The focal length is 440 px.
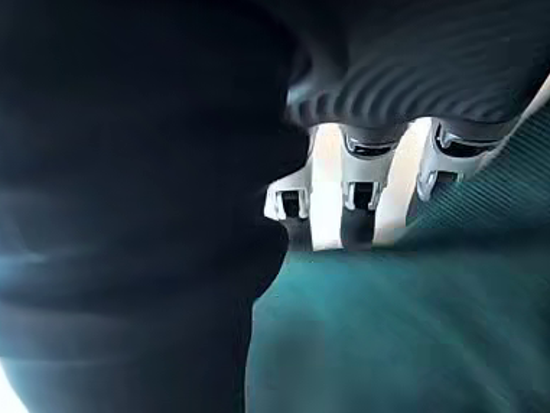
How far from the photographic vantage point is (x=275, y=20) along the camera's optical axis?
0.184 feet

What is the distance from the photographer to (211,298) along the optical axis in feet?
0.21

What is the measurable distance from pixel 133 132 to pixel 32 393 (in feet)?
0.14

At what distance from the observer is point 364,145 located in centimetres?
12.7

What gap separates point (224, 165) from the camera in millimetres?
57

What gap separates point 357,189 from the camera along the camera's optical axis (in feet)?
0.43

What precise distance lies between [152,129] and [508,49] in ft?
0.20

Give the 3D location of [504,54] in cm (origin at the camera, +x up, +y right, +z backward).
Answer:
(2.6, 4.0, -7.6)

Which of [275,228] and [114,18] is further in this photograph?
[275,228]

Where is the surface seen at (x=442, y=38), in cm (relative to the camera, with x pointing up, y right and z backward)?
(2.6, 2.6, -7.1)

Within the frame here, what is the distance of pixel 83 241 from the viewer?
0.05 meters

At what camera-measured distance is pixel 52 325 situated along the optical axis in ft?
0.19

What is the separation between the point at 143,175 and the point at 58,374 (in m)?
0.03

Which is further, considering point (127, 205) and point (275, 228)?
point (275, 228)

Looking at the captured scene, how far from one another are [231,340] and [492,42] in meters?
0.07

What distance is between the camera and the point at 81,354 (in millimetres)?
58
